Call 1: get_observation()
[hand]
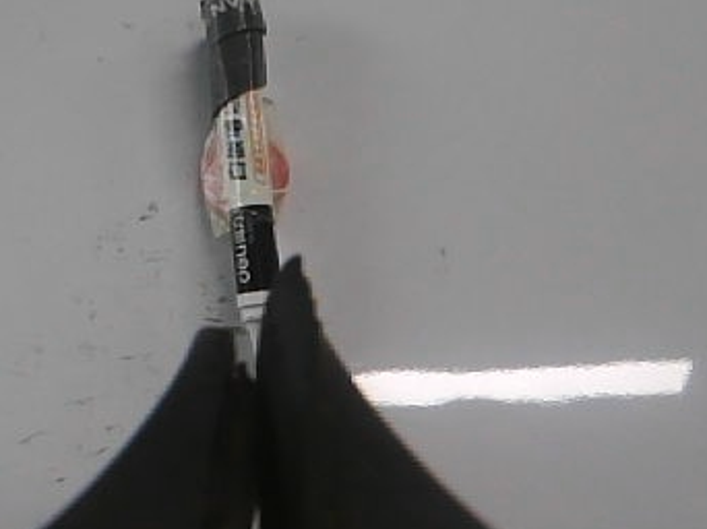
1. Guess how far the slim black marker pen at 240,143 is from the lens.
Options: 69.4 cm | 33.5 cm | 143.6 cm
33.5 cm
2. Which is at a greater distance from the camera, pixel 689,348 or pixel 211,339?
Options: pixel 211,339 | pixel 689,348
pixel 689,348
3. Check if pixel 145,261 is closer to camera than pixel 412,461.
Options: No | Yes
No
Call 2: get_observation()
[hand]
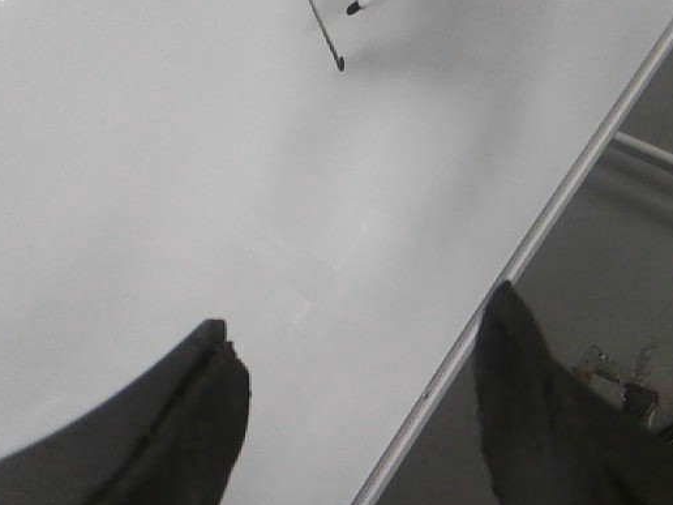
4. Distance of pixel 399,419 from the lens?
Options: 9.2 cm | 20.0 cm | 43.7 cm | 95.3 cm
43.7 cm
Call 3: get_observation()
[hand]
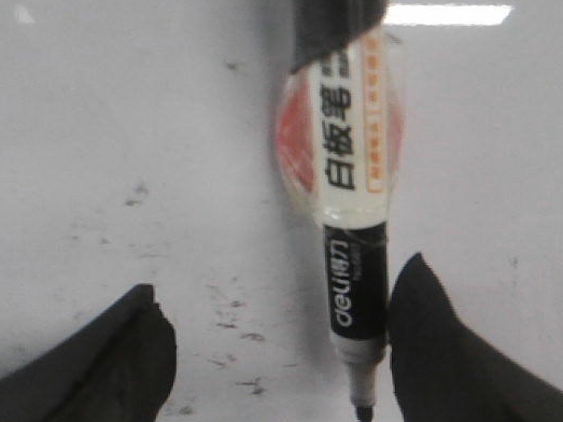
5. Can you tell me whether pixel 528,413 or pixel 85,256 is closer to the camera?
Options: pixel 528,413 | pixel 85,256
pixel 528,413
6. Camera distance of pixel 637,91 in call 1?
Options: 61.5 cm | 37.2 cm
37.2 cm
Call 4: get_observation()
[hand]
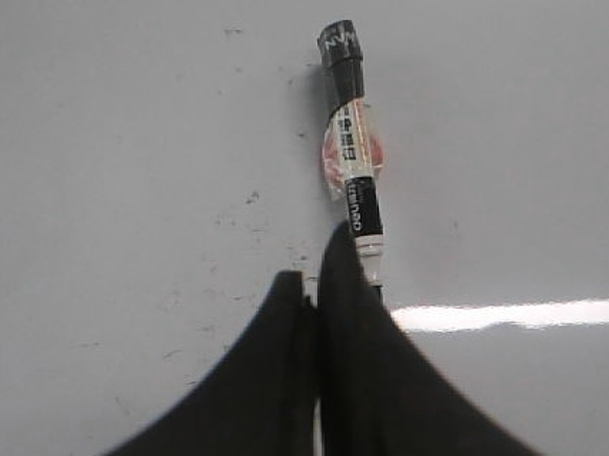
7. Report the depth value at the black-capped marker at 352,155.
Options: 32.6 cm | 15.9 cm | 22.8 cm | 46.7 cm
32.6 cm
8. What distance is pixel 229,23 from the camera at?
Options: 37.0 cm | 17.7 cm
37.0 cm
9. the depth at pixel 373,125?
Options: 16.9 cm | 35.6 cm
35.6 cm
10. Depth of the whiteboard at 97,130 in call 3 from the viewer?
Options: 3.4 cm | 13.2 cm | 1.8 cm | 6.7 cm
13.2 cm
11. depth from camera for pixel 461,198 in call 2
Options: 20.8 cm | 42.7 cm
42.7 cm
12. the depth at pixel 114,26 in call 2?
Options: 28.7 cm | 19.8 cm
28.7 cm
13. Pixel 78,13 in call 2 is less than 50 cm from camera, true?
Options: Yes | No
Yes
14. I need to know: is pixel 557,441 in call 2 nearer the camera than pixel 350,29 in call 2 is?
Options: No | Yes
Yes
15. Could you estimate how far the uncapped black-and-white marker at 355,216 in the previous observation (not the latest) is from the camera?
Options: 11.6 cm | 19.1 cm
11.6 cm
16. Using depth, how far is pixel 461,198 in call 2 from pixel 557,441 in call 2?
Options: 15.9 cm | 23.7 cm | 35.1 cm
35.1 cm
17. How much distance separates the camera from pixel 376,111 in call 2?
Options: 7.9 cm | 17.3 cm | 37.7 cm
37.7 cm
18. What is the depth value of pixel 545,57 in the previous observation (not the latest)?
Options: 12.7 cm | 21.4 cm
12.7 cm
